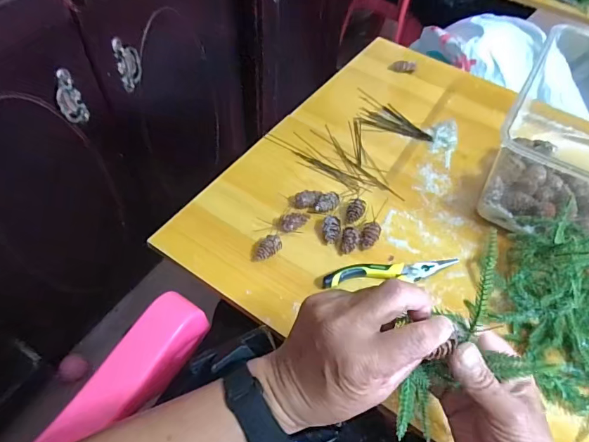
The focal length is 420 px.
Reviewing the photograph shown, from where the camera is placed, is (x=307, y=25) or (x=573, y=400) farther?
(x=307, y=25)

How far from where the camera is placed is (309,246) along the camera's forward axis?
504mm

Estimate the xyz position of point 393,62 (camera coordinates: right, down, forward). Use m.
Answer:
(0.173, -0.276, 0.728)

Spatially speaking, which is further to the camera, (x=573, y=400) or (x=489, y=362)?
(x=573, y=400)

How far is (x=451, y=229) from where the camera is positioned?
1.745ft

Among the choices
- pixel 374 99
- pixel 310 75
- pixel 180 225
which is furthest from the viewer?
pixel 310 75

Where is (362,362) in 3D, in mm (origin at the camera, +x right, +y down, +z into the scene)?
(42, 88, 260)

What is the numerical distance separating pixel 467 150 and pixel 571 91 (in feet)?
1.24

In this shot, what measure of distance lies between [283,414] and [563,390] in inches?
11.63

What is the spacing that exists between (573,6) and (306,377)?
100.6 centimetres

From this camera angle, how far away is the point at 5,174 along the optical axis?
1.949 ft

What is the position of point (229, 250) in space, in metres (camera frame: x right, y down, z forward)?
(-0.076, 0.034, 0.491)

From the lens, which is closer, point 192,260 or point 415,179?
point 192,260

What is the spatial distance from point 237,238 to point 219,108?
49.0 cm

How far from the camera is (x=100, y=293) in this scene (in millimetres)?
863

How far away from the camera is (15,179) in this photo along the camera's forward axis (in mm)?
616

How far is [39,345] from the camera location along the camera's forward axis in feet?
2.51

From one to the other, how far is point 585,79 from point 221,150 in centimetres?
98.4

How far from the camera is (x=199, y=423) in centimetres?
29.3

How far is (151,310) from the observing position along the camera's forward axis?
17.51 inches

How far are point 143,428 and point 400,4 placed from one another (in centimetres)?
121.7

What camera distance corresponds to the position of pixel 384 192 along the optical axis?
0.56 metres

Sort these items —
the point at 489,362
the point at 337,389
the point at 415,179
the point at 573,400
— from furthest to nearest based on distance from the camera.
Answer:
the point at 415,179 > the point at 573,400 > the point at 489,362 > the point at 337,389
